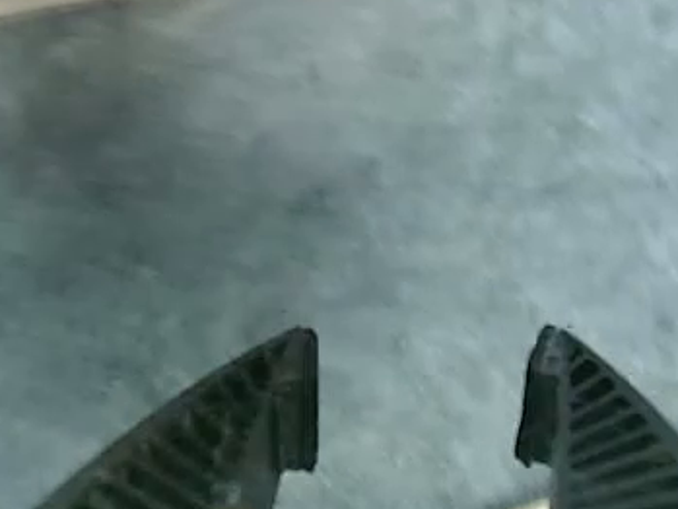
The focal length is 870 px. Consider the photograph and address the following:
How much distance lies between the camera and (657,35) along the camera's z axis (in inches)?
7.75

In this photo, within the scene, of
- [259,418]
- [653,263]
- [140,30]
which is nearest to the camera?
[259,418]

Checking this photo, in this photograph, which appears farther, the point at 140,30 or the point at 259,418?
the point at 140,30

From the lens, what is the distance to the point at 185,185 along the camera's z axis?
0.212 m

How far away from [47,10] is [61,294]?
2.89 inches

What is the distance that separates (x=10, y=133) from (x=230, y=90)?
0.188ft

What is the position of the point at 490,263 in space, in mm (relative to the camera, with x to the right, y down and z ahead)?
(34, 2, 197)

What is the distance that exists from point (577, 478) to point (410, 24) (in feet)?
0.451

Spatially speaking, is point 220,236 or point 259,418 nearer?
point 259,418

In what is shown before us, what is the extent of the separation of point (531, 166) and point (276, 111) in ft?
0.204

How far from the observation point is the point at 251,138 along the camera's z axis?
0.211 metres

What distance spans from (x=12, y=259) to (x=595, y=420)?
0.520ft

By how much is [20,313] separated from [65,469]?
0.038 m

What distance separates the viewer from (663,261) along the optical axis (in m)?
0.190

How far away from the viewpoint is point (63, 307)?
0.214 m

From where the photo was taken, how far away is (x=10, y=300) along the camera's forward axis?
0.217m

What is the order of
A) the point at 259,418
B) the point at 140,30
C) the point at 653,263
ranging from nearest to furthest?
the point at 259,418 < the point at 653,263 < the point at 140,30

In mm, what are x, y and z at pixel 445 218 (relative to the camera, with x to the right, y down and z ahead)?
(24, -8, 199)

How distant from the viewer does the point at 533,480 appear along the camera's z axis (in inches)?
7.50

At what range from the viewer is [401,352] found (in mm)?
198

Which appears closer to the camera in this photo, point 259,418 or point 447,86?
point 259,418

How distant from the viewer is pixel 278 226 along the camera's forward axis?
0.206 meters

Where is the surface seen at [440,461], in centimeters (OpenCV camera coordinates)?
(2.2, 4.5, 19.4)
